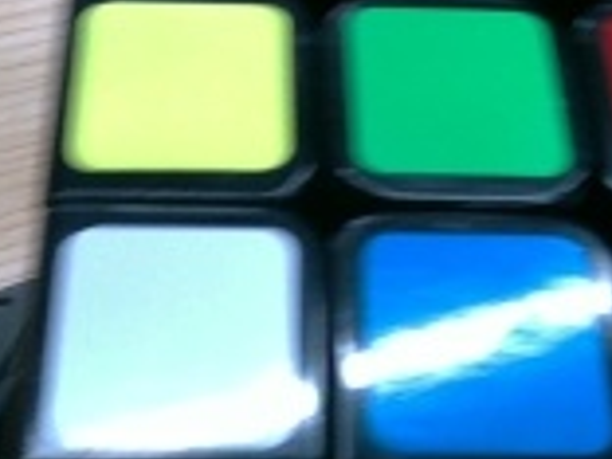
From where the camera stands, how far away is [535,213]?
60 mm

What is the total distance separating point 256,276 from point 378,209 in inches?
0.40

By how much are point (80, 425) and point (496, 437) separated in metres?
0.03

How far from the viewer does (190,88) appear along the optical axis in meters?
0.06

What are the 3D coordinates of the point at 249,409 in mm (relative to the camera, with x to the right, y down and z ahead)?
(-4, 11, 51)

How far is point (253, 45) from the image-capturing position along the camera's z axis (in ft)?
0.21

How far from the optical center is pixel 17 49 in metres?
0.13

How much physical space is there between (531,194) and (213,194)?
2.2 centimetres

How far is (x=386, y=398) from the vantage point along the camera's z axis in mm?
53

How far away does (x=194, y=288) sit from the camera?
0.180 feet

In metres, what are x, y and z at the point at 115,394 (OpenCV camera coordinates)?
(-0.012, 0.010, 0.051)

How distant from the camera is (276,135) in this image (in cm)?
6.1

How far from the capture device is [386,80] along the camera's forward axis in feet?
0.21

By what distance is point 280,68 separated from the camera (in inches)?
2.49

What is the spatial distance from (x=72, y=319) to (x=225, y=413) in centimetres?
1.2

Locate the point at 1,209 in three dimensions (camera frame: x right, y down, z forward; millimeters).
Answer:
(-43, -3, 119)
